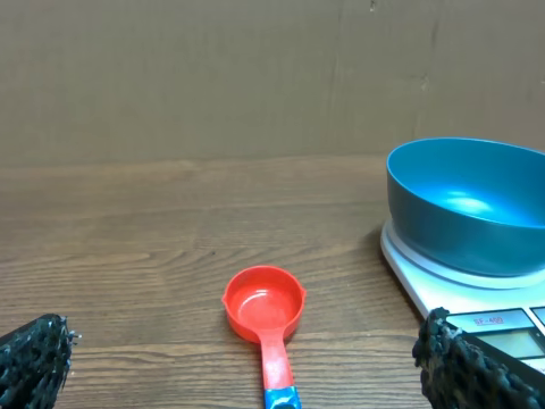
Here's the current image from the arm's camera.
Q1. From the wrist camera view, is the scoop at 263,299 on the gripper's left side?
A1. No.

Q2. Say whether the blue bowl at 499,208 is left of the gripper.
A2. No.

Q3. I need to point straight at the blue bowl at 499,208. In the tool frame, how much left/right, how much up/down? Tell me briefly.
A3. Shift 258 mm right and 97 mm down.

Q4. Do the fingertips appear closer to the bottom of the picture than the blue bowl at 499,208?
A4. Yes.

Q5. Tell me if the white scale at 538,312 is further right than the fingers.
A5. Yes.

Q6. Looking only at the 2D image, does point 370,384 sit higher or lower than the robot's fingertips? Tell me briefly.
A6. Point 370,384 is lower in the 2D image.

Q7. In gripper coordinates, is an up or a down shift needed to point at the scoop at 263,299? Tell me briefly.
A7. The gripper should go down.

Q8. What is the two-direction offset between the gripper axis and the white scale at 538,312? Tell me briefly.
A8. It's 228 mm right and 130 mm down.

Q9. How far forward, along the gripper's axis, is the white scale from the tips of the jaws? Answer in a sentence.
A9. Depth-wise, along the approach, the white scale lies in front of the fingers by 151 mm.

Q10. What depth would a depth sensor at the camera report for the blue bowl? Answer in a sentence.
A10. The estimated depth of the blue bowl from the camera is 377 mm.

